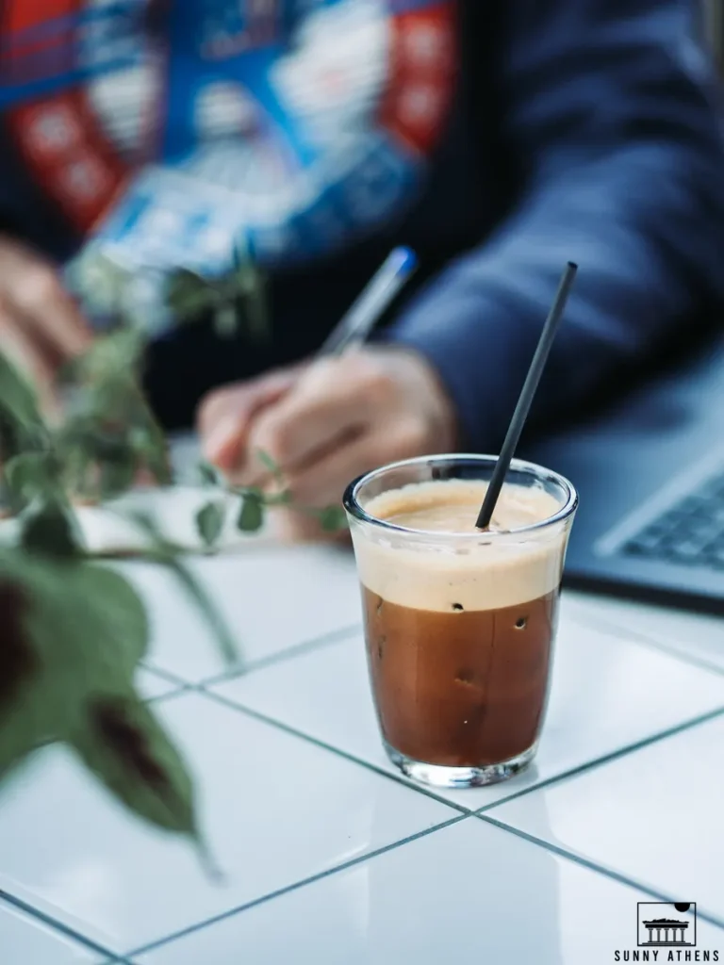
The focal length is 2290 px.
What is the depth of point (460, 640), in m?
0.84
